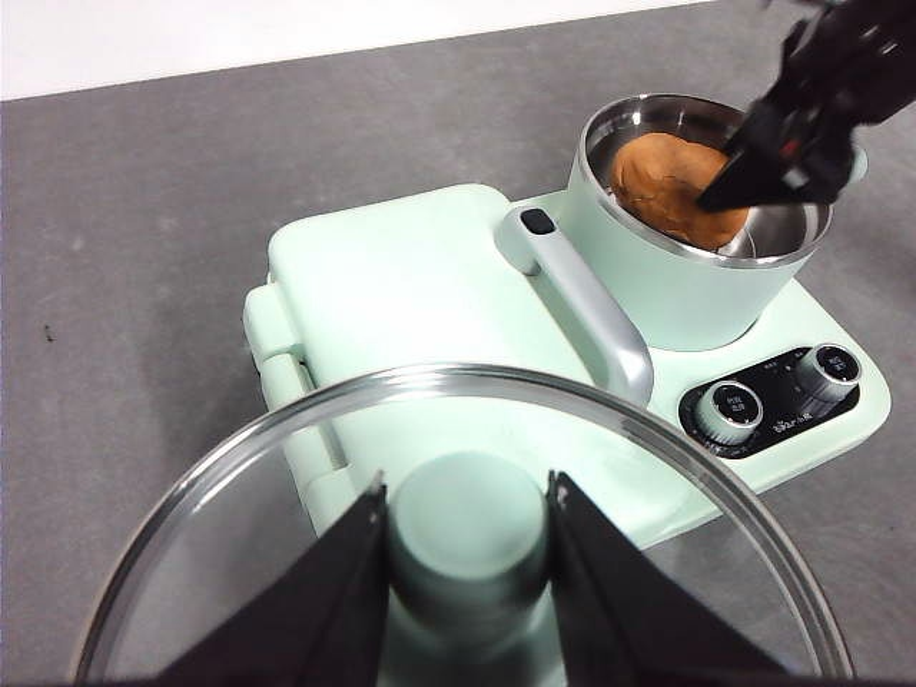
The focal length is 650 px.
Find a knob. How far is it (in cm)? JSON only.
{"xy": [730, 408], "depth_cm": 37.7}
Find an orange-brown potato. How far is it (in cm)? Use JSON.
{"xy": [660, 172], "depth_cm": 40.2}
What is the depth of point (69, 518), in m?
0.37
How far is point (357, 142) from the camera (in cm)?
59.8
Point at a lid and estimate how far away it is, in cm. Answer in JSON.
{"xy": [158, 597], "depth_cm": 14.6}
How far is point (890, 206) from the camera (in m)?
0.64
